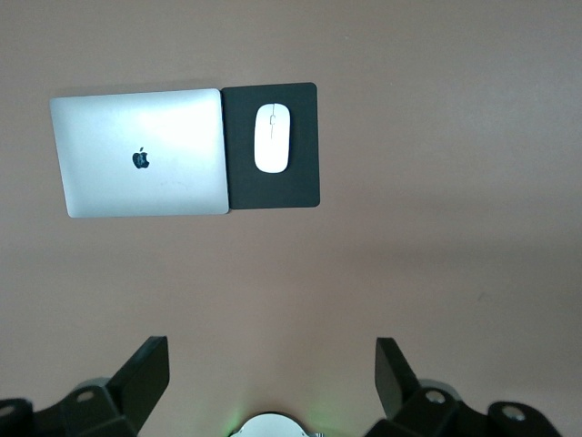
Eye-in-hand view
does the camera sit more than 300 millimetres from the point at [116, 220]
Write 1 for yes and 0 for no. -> 1
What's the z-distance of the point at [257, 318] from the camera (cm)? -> 67.1
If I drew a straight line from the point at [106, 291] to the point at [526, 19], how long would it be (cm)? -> 86.3
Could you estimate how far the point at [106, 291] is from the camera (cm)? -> 67.8
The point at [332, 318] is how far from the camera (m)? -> 0.662
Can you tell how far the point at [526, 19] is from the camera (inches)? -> 21.5
